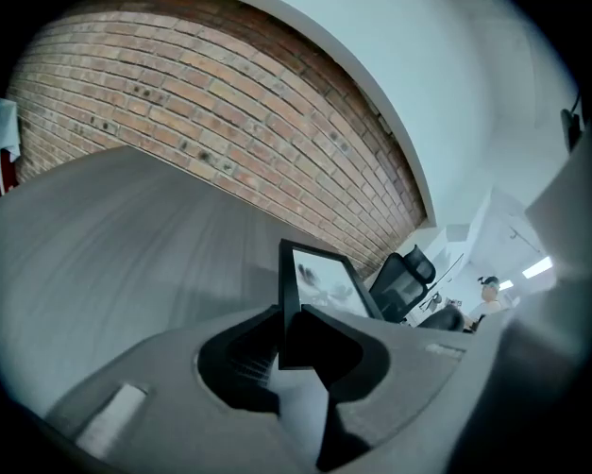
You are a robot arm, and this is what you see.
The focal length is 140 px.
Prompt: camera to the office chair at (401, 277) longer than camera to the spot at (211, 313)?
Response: Yes.

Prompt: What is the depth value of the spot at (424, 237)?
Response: About 1022 millimetres.

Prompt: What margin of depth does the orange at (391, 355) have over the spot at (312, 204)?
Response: Orange not found.

